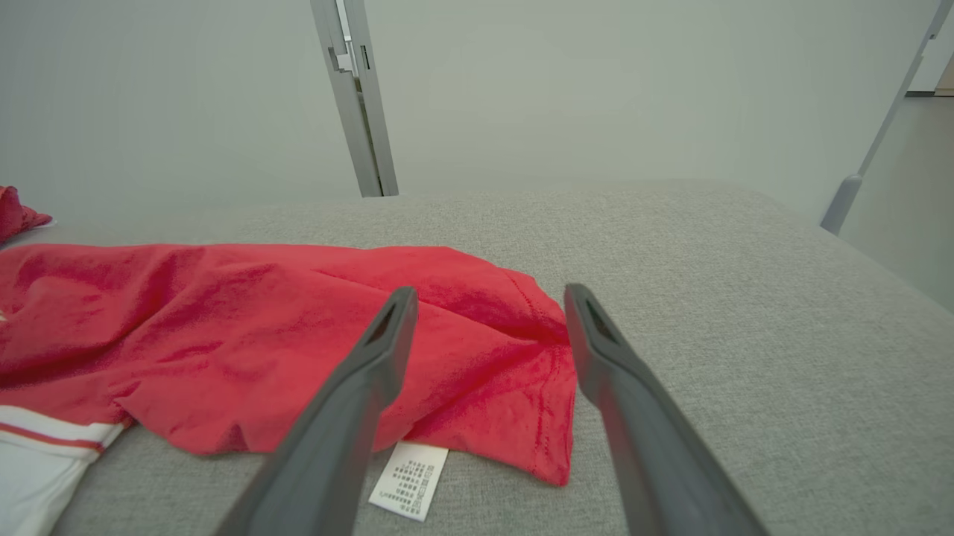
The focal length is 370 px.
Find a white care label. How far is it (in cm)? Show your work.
Pixel: (408, 480)
Endpoints: (384, 468), (436, 486)
Span in pixels = √((436 - 384)² + (486 - 468)²) = 55 px
True span ≈ 2.6 cm
Depth = focal length · true span / span in pixels = 370 · 2.6 / 55 = 17.5 cm
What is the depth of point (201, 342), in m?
0.216
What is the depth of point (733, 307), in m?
0.245
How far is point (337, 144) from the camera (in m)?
0.678
